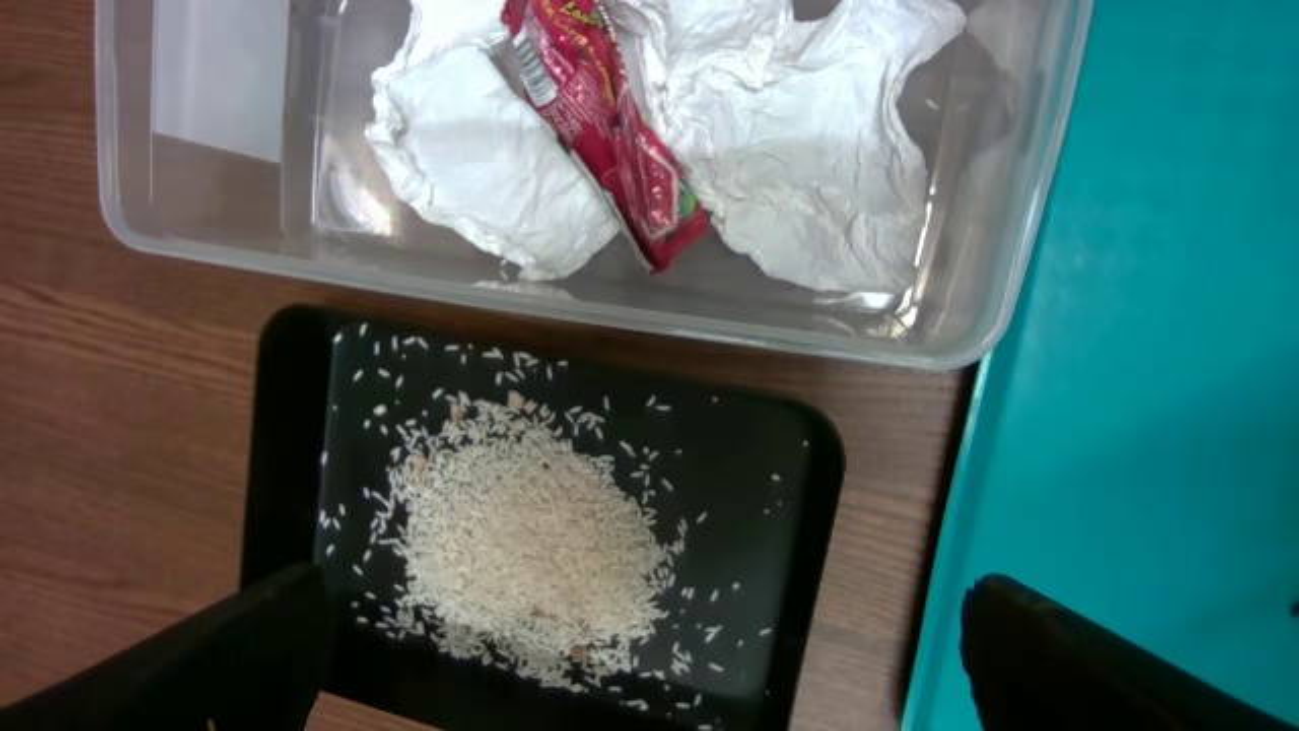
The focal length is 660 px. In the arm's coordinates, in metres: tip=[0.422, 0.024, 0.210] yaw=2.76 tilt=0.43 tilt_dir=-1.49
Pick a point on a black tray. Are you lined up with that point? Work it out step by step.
Black tray: at (745, 437)
Going straight down, the gripper lands at: (741, 406)
Gap right in the picture ≈ 0.002 m
Gap up in the picture ≈ -0.014 m
Picture right, in the arm's axes = (cos(yaw), sin(yaw)) = (cos(2.76), sin(2.76)) = (-0.928, 0.372)
Picture up, in the arm's axes = (-sin(yaw), cos(yaw)) = (-0.372, -0.928)
Move = gap right * picture right + gap up * picture up = 0.002 * (-0.928, 0.372) + (-0.014) * (-0.372, -0.928) = (0.003, 0.014) m
Goal = tip + move = (0.422, 0.024) + (0.003, 0.014) = (0.425, 0.038) m
Length of the move = sqrt(0.003^2 + 0.014^2) = 0.014 m
Lined up (within 0.02 m)? 0.014 < 0.02, so yes
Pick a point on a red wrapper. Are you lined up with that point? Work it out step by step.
Red wrapper: at (565, 47)
Going straight down, the gripper lands at: (741, 406)
Gap right in the picture ≈ -0.071 m
Gap up in the picture ≈ 0.150 m
Picture right, in the arm's axes = (cos(yaw), sin(yaw)) = (cos(2.76), sin(2.76)) = (-0.928, 0.372)
Picture up, in the arm's axes = (-sin(yaw), cos(yaw)) = (-0.372, -0.928)
Move = gap right * picture right + gap up * picture up = -0.071 * (-0.928, 0.372) + 0.150 * (-0.372, -0.928) = (0.010, -0.166) m
Goal = tip + move = (0.422, 0.024) + (0.010, -0.166) = (0.432, -0.142) m
Length of the move = sqrt(0.010^2 + (-0.166)^2) = 0.166 m
Lined up (within 0.02 m)? 0.166 >= 0.02, so no
